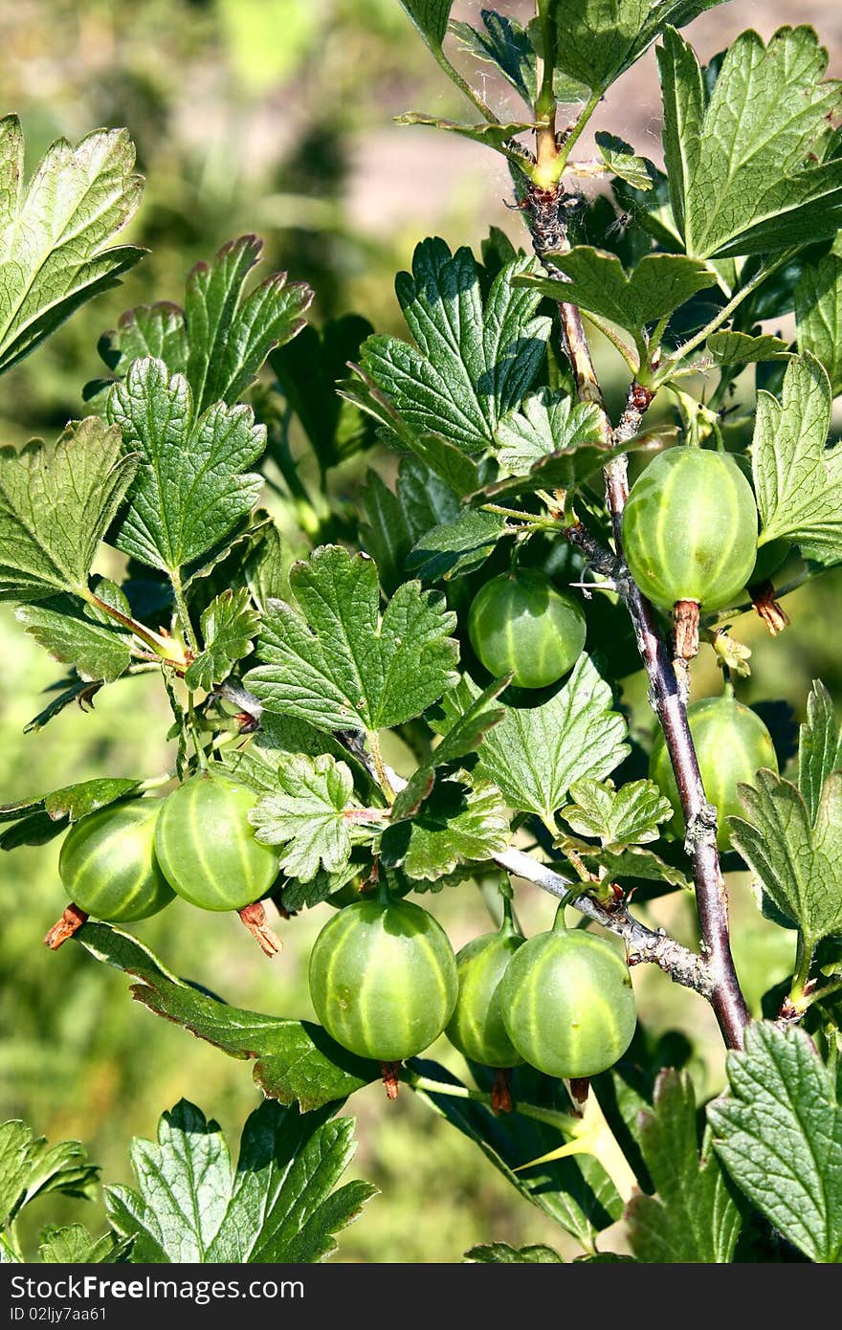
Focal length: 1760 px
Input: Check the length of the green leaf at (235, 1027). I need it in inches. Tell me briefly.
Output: Maybe 2 inches.
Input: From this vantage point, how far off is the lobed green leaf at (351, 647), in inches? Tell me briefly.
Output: Roughly 10 inches.
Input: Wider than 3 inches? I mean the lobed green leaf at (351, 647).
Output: No
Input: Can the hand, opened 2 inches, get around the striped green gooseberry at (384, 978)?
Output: Yes
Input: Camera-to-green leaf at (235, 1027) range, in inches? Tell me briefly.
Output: 10 inches or so.
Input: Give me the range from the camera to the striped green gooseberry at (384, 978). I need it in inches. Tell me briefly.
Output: Roughly 9 inches.
